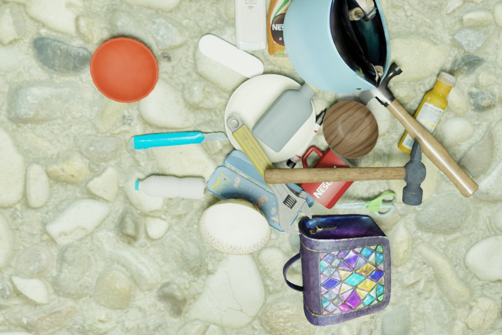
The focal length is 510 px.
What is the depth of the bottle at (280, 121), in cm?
99.8
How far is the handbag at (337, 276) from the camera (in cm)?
109.9
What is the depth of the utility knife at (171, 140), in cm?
102.6
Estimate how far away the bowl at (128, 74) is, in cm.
96.5
